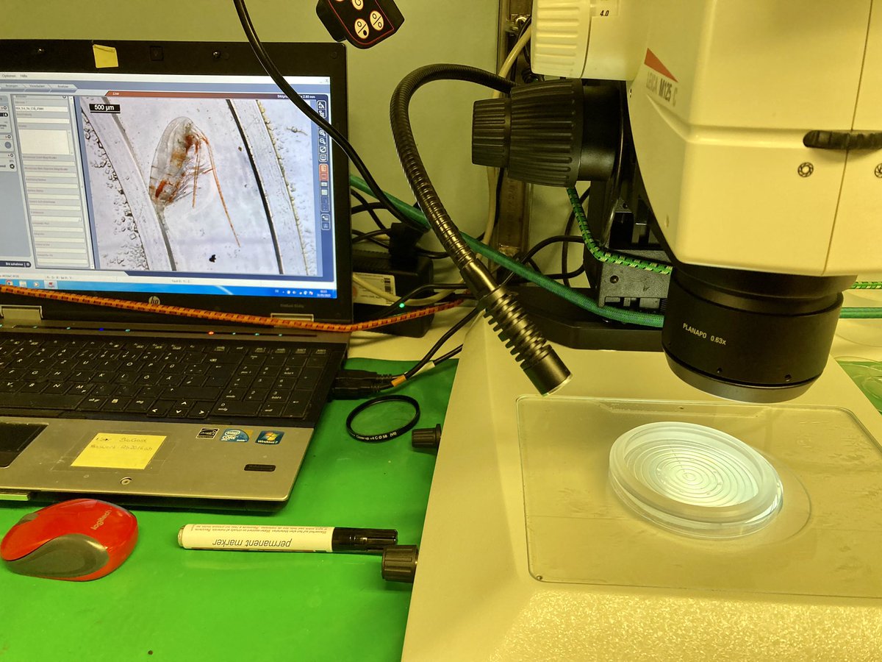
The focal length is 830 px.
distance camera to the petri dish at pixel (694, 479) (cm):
49.4
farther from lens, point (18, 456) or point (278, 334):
point (278, 334)
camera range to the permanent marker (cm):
54.4
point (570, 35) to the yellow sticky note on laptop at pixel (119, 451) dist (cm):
42.8
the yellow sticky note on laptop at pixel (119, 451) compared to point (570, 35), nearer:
point (570, 35)
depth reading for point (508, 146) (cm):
55.4
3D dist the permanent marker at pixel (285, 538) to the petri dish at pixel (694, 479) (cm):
26.2
